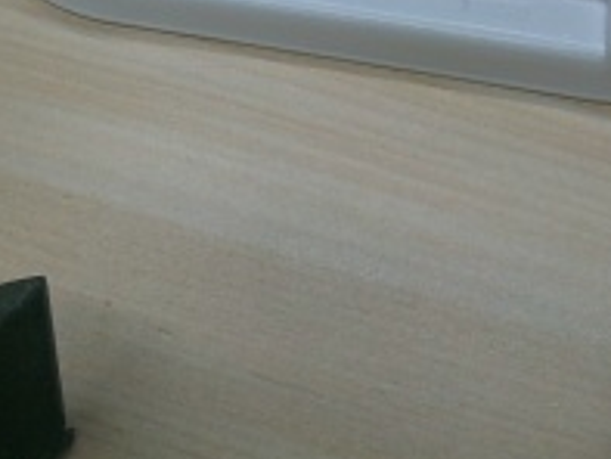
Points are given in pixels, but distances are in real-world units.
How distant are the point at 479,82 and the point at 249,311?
6.1 cm

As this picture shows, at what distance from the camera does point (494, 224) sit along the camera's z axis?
112 mm

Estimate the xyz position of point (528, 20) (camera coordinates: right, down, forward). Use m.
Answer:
(0.040, -0.037, 0.120)

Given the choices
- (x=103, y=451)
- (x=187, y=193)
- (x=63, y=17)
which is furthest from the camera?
(x=63, y=17)

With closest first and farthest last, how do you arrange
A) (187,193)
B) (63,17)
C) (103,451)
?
(103,451) → (187,193) → (63,17)

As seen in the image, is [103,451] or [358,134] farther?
[358,134]

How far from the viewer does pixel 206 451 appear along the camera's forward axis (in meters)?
0.10

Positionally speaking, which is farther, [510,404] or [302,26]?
[302,26]

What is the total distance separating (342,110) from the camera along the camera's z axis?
0.408 ft

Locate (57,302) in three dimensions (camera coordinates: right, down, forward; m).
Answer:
(-0.039, 0.012, 0.107)

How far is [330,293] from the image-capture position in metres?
0.11

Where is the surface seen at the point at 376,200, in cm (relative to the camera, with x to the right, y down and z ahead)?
(1.2, -0.5, 11.4)

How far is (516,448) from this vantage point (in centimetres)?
9.4

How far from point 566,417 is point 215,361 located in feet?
0.17

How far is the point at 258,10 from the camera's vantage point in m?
0.13

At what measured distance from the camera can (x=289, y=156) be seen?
0.12 m

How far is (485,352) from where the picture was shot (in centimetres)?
10.1

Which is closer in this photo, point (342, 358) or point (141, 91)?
point (342, 358)

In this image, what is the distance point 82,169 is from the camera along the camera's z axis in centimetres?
11.9

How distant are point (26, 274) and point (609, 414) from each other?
92 millimetres

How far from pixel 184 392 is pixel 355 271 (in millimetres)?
32
